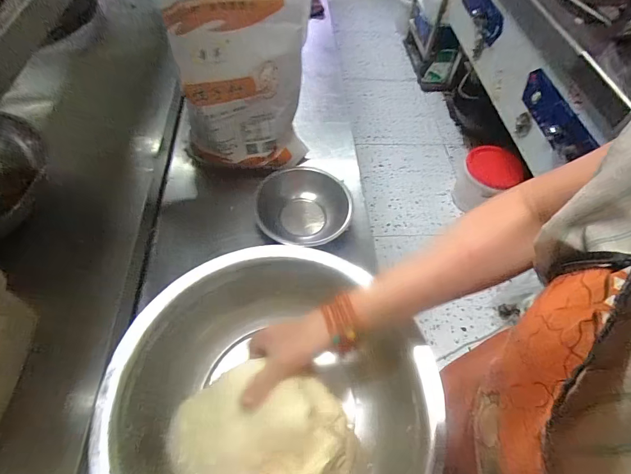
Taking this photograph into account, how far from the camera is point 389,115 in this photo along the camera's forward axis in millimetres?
2077

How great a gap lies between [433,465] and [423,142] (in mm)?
1844

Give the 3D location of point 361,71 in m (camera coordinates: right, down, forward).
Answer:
(0.321, -1.151, 2.344)

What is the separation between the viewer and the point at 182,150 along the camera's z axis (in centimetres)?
75.5

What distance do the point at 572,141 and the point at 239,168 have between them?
106.3cm

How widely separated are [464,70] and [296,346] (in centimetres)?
238.4

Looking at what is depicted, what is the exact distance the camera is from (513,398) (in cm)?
23.1

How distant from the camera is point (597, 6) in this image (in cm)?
125.6

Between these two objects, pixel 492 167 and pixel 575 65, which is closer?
pixel 575 65

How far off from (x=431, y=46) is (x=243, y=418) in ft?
7.972

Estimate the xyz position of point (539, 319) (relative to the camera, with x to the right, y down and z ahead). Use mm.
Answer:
(146, 54, 221)

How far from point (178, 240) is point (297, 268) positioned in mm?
282

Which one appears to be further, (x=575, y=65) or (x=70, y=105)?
(x=575, y=65)

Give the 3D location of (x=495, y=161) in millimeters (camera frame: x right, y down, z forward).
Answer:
(833, -350, 1565)

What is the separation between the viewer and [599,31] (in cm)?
121.6

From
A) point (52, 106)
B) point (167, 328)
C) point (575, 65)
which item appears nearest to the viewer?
point (167, 328)

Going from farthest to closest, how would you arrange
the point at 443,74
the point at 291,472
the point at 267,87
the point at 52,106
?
the point at 443,74, the point at 52,106, the point at 267,87, the point at 291,472

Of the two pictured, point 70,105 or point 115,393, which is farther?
point 70,105

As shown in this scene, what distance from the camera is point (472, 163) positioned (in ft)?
5.119

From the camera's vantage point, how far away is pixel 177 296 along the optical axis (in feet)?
1.509

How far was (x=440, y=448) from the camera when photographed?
1.230ft

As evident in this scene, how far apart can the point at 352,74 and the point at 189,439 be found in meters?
2.326

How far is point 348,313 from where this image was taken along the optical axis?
0.323 meters
